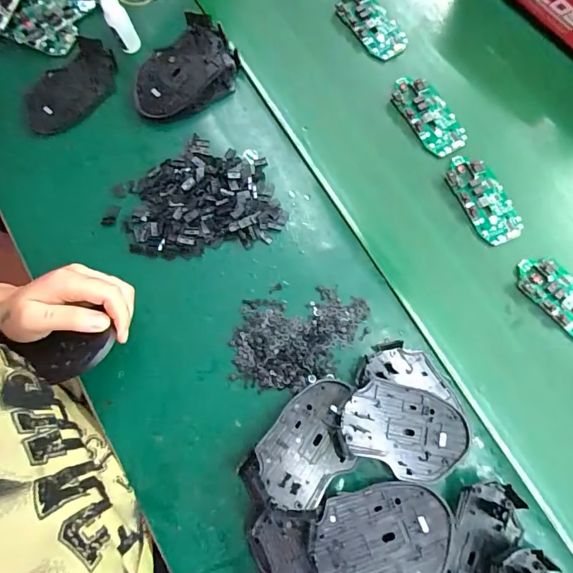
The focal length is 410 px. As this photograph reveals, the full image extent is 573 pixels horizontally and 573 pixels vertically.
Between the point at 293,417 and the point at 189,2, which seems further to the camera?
the point at 189,2

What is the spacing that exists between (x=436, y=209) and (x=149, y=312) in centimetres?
30.6

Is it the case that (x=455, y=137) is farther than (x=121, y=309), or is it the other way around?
(x=455, y=137)

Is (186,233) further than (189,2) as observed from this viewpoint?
No

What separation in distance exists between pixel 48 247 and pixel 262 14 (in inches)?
15.01

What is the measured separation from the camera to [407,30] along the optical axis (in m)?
0.475

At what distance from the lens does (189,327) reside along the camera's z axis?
403 millimetres

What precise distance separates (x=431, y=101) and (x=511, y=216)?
0.483ft

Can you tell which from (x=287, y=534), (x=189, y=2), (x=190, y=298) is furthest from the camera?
(x=189, y=2)

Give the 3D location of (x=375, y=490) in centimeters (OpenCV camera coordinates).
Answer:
(7.5, 17.2, 35.0)

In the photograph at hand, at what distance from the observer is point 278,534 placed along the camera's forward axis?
0.345 meters

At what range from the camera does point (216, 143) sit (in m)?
0.435

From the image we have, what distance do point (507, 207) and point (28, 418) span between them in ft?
1.488

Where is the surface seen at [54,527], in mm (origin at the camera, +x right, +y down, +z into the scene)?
(-142, 148, 254)

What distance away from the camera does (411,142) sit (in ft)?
1.443

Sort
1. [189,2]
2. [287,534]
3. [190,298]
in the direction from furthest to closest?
[189,2]
[190,298]
[287,534]

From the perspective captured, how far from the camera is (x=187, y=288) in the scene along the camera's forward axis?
411mm

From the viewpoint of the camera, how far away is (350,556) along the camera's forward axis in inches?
12.81

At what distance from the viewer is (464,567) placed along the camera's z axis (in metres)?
0.335

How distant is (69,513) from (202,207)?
0.272 meters

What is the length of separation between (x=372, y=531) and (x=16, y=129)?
21.07 inches

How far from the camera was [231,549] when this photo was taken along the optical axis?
0.360 m

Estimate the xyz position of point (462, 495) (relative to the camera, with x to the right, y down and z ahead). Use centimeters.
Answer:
(14.6, 17.3, 34.3)
